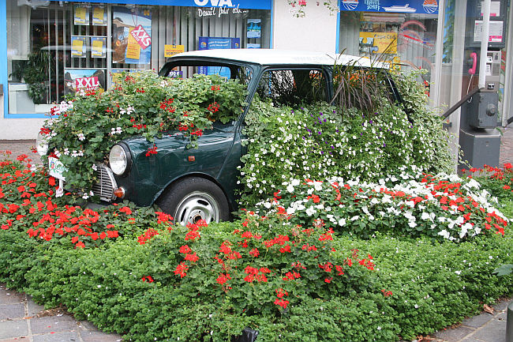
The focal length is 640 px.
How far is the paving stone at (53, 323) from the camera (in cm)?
416.8
